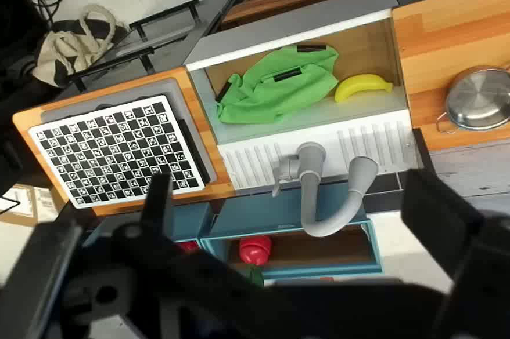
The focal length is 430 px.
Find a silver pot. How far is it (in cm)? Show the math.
Location: (485, 102)
Edges: (480, 66), (488, 129)
Size in pixels = sqrt((488 - 480)**2 + (129 - 66)**2) = 64 px
Physical size ~ 9.5 cm
Depth = focal length * physical size / size in pixels = 430 * 9.5 / 64 = 63.8 cm
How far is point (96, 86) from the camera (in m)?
0.873
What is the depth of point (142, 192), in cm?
85.7
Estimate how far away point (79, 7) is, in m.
1.367
